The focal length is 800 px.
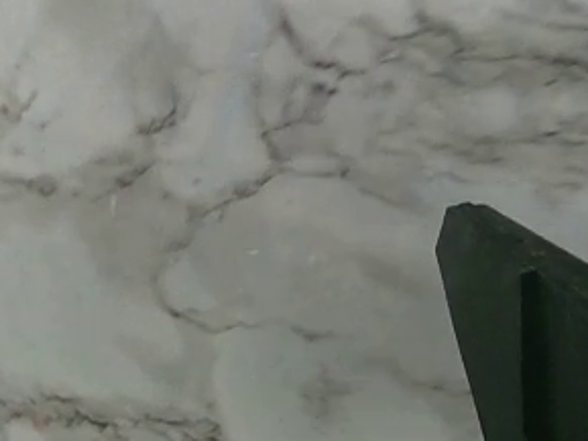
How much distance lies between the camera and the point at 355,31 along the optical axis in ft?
0.719

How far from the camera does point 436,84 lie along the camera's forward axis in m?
0.215

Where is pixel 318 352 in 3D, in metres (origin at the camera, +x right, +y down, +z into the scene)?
(0.007, 0.038, 0.241)

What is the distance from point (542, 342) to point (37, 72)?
0.199 metres

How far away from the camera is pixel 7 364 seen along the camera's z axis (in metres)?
0.280

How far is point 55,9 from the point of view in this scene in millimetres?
248

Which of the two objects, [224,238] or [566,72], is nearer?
[566,72]

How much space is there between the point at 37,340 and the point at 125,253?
48mm

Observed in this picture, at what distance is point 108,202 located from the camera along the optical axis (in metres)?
0.255

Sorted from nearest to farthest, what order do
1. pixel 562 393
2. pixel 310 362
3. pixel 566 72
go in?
1. pixel 562 393
2. pixel 566 72
3. pixel 310 362

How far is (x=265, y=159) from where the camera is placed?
0.770 ft

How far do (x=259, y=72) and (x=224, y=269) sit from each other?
0.061 m

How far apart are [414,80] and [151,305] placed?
109 mm

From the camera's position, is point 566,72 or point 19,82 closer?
point 566,72

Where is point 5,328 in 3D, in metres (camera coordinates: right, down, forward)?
(-0.100, 0.037, 0.278)

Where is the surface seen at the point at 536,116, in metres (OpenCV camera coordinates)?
(0.062, -0.027, 0.209)

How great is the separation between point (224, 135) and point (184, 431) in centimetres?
9.6

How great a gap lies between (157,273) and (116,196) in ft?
0.091

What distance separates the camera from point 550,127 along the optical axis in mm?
208

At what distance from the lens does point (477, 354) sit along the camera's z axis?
0.135 meters

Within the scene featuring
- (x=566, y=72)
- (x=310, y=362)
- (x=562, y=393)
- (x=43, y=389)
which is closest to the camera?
(x=562, y=393)

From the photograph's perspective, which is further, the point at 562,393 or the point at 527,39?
the point at 527,39

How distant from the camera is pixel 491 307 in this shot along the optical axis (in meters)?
0.125
